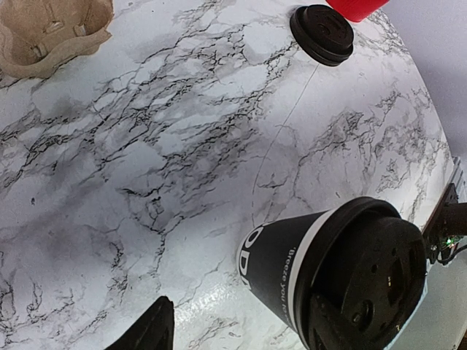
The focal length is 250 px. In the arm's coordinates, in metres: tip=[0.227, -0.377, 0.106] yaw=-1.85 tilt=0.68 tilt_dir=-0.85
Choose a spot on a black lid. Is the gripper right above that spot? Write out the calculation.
Black lid: at (323, 33)
Going straight down, the gripper lands at: (190, 264)
Error right in the picture: about 0.142 m
Error up in the picture: about 0.239 m
Picture right, in the arm's axes = (cos(yaw), sin(yaw)) = (cos(-1.85), sin(-1.85)) = (-0.276, -0.961)
Picture up, in the arm's axes = (-sin(yaw), cos(yaw)) = (0.961, -0.276)
Move = error right * picture right + error up * picture up = 0.142 * (-0.276, -0.961) + 0.239 * (0.961, -0.276) = (0.190, -0.202) m
New position = tip + move = (0.227, -0.377) + (0.190, -0.202) = (0.417, -0.579) m
Length of the move = sqrt(0.190^2 + (-0.202)^2) = 0.277 m
Lined up (within 0.02 m)? 0.277 >= 0.02, so no
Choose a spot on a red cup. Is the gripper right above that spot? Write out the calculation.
Red cup: at (355, 10)
Going straight down, the gripper lands at: (190, 264)
Error right in the picture: about 0.236 m
Error up in the picture: about 0.337 m
Picture right, in the arm's axes = (cos(yaw), sin(yaw)) = (cos(-1.85), sin(-1.85)) = (-0.276, -0.961)
Picture up, in the arm's axes = (-sin(yaw), cos(yaw)) = (0.961, -0.276)
Move = error right * picture right + error up * picture up = 0.236 * (-0.276, -0.961) + 0.337 * (0.961, -0.276) = (0.259, -0.320) m
New position = tip + move = (0.227, -0.377) + (0.259, -0.320) = (0.486, -0.697) m
Length of the move = sqrt(0.259^2 + (-0.320)^2) = 0.412 m
Lined up (within 0.02 m)? 0.412 >= 0.02, so no
